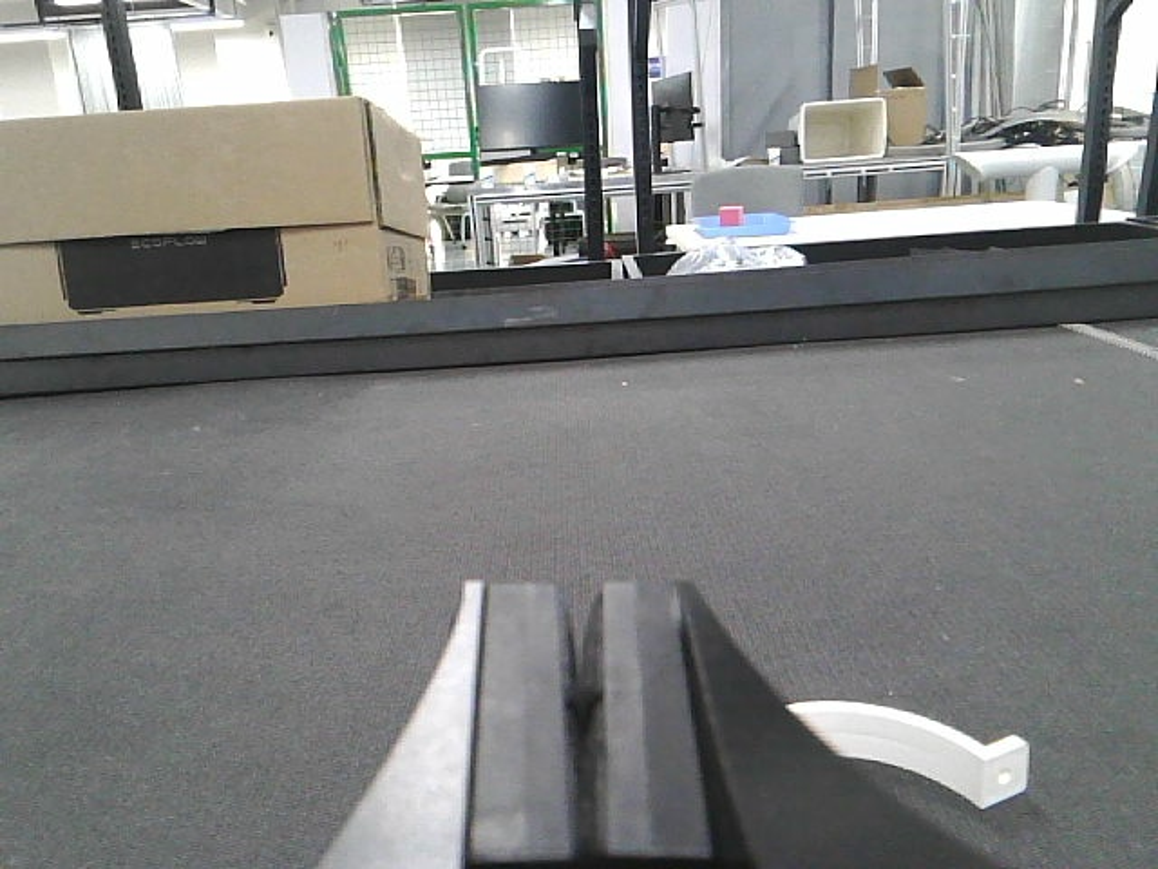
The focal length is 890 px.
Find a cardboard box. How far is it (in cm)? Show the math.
Position in the image: (299, 267)
Opposite edges: (211, 233), (215, 311)
Size in the image = √((215 − 211)² + (311 − 233)²) = 78 px
True size ≈ 8.4 cm
Depth = focal length × true size ÷ size in the image = 890 × 8.4 ÷ 78 = 95.8 cm
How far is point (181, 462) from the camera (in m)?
0.745
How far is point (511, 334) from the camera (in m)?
0.965
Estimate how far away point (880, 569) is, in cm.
48.3
